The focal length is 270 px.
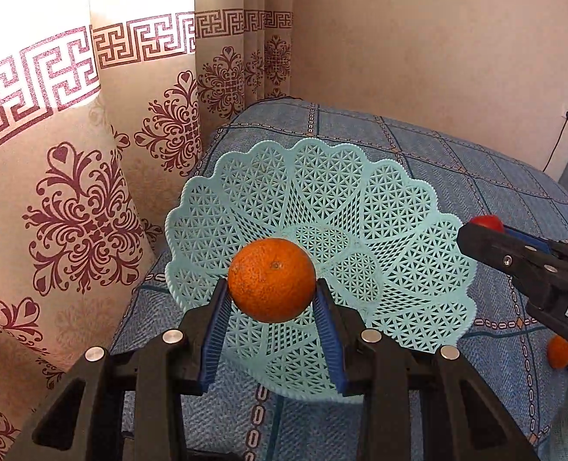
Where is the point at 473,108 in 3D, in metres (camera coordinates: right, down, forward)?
(0.851, -0.526, 0.867)

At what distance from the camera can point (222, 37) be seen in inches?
13.41

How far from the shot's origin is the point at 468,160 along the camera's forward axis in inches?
15.05

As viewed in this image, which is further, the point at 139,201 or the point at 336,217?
the point at 139,201

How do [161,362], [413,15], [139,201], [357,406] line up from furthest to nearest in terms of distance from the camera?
[413,15], [139,201], [357,406], [161,362]

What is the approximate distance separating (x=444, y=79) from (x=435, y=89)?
63mm

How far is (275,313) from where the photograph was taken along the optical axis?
10.4 centimetres

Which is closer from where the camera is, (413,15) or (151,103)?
(151,103)

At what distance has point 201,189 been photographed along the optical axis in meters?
0.187

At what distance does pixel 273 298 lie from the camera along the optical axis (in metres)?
0.101

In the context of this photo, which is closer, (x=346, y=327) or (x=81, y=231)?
(x=346, y=327)

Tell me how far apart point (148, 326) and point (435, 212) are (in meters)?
0.240

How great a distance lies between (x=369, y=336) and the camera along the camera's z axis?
76 millimetres

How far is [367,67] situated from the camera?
87.7 centimetres

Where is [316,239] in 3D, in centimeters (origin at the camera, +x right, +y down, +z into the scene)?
(2.7, 0.8, 22.5)

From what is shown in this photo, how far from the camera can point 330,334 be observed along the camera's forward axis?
0.282 ft

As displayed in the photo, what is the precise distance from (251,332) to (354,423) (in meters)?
0.089

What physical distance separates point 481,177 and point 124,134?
525mm

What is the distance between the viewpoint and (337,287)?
19.5 centimetres

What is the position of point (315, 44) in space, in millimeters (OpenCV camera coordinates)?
(132, -714, 846)

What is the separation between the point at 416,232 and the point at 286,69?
2.061ft

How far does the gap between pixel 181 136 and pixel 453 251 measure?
0.979 feet

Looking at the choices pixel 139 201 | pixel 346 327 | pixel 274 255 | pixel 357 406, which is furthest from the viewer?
pixel 139 201
